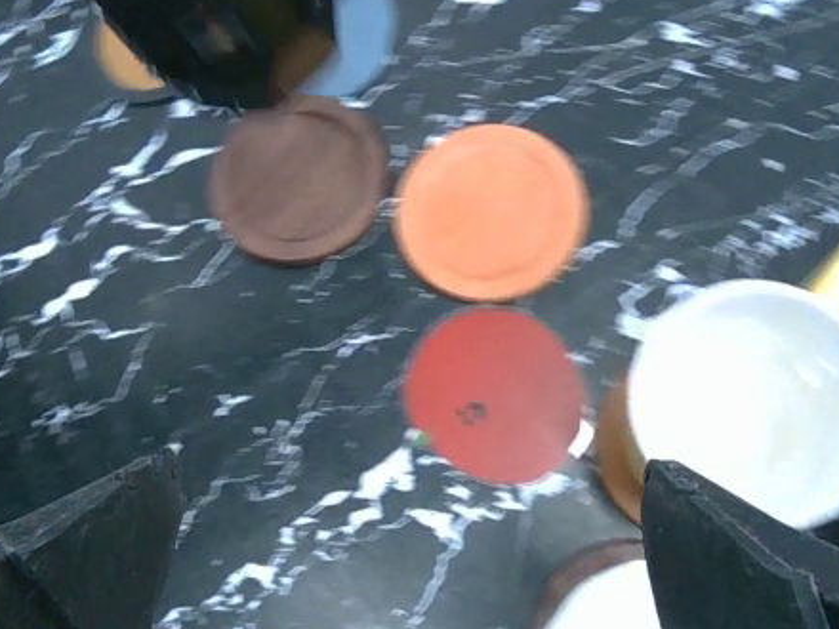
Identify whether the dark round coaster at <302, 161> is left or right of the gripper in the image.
Pretty sure it's left.
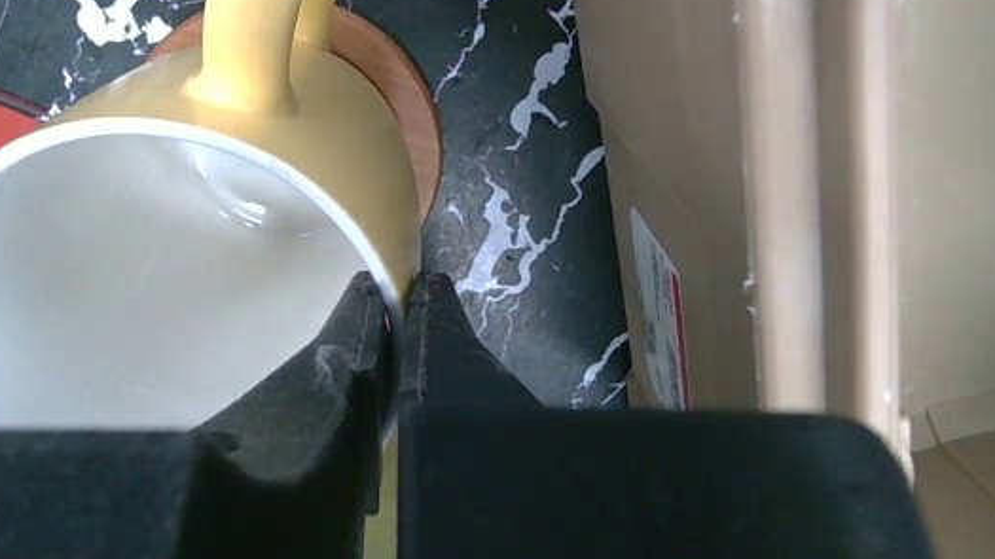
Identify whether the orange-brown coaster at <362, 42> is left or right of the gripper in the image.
Pretty sure it's left.
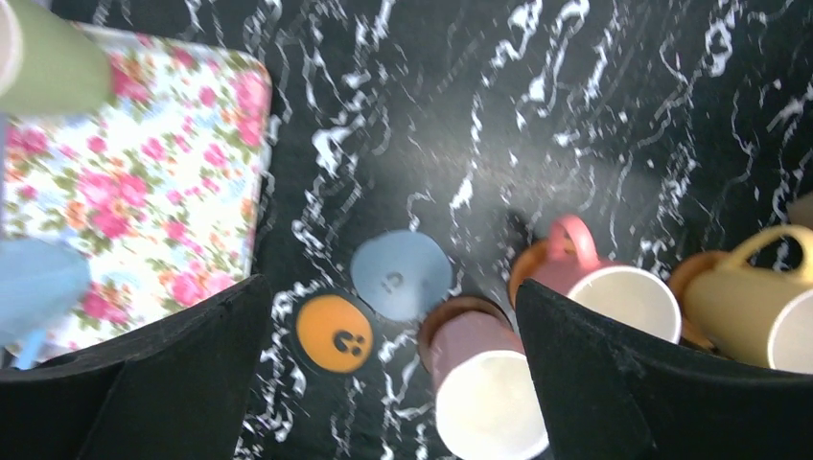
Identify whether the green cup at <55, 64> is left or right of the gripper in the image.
Pretty sure it's left.
